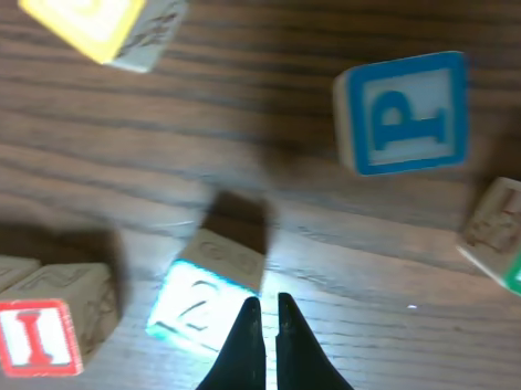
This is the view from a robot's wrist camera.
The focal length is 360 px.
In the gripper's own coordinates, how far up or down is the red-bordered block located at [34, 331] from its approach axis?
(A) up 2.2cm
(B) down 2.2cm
(B)
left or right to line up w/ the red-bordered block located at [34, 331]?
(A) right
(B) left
(B)
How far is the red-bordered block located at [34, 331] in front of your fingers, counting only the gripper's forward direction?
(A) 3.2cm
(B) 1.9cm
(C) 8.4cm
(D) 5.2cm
(B)
